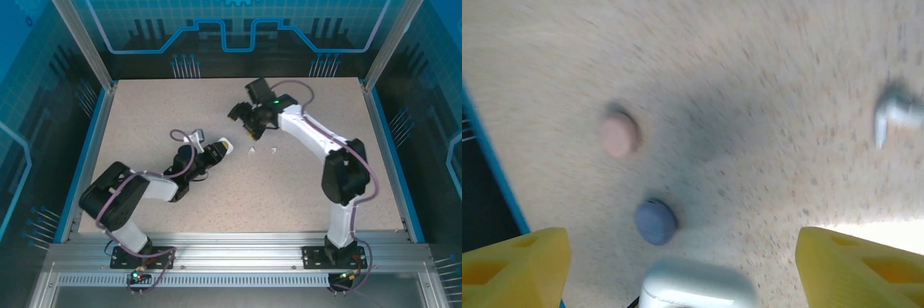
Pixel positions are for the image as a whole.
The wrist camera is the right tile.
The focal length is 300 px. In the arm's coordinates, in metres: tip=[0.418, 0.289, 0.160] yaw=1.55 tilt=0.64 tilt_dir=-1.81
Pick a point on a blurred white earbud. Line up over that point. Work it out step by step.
Blurred white earbud: at (893, 115)
Going straight down, the gripper lands at: (809, 120)
Offset right in the picture ≈ 0.047 m
Offset up in the picture ≈ 0.014 m
Picture right, in the arm's axes = (cos(yaw), sin(yaw)) = (cos(1.55), sin(1.55)) = (0.021, 1.000)
Picture up, in the arm's axes = (-sin(yaw), cos(yaw)) = (-1.000, 0.021)
Move = offset right · picture right + offset up · picture up = 0.047 · (0.021, 1.000) + 0.014 · (-1.000, 0.021) = (-0.013, 0.047) m
Target = tip + move = (0.418, 0.289) + (-0.013, 0.047) = (0.405, 0.336) m
Distance to move = √((-0.013)² + 0.047²) = 0.049 m
Already lined up (within 0.02 m)? 0.049 ≥ 0.02, so no
